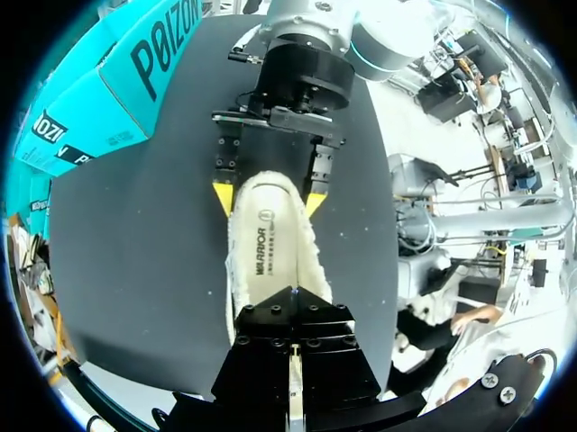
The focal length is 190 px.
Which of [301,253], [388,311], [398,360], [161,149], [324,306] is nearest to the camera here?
[324,306]

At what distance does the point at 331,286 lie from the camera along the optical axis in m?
0.247

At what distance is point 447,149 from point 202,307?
2548 millimetres

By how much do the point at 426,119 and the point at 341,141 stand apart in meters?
2.200

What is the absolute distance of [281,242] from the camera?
0.201 metres

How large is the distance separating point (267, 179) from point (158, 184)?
0.482 feet

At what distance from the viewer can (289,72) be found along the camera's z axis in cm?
9.2

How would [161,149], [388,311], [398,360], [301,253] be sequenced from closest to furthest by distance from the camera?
1. [301,253]
2. [161,149]
3. [388,311]
4. [398,360]

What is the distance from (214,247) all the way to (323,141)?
16.8cm

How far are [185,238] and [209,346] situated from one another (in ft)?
0.484

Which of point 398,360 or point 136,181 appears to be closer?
point 136,181

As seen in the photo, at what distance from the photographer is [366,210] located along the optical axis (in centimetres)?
27.2

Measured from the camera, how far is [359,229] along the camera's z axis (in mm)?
266

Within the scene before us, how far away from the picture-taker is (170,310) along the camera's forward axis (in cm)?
18.6

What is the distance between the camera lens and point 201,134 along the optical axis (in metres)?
0.214

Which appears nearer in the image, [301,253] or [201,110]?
[301,253]

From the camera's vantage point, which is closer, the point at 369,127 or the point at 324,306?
the point at 324,306

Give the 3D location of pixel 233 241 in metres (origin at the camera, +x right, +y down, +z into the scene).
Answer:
(-0.053, 0.018, 0.160)

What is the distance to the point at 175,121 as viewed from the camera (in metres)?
0.203

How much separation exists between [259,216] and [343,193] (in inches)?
5.09

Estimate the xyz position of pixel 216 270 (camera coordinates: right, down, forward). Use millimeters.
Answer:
(-92, 59, 209)

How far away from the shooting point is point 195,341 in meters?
0.190

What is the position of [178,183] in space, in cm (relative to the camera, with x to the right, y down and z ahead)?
(-14.3, -4.7, 20.3)
